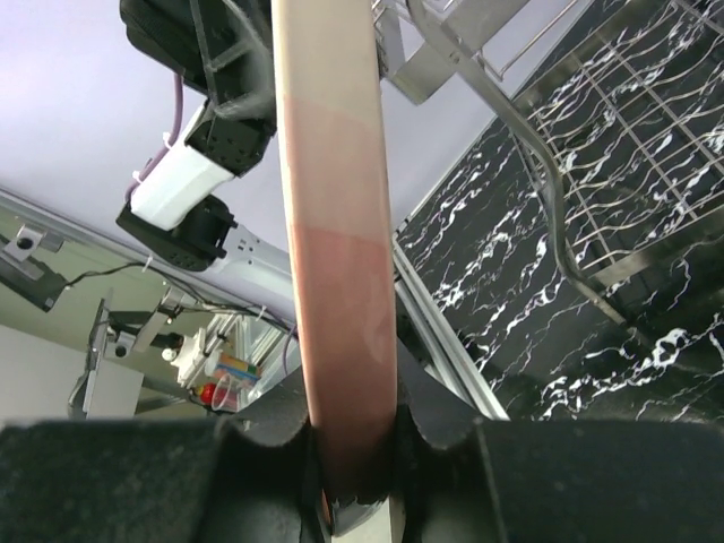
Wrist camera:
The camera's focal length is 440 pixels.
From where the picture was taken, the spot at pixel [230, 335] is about 150.1 cm away.
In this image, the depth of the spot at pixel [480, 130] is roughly 86.4 cm.
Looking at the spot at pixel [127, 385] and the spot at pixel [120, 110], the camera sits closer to the spot at pixel [120, 110].
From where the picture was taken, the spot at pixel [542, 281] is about 58.8 cm away.
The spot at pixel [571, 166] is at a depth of 63.5 cm.
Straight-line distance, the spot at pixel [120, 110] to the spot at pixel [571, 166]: 72.1 cm.
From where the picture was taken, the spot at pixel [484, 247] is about 70.3 cm away.
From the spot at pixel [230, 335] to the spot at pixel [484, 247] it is 105.8 cm.
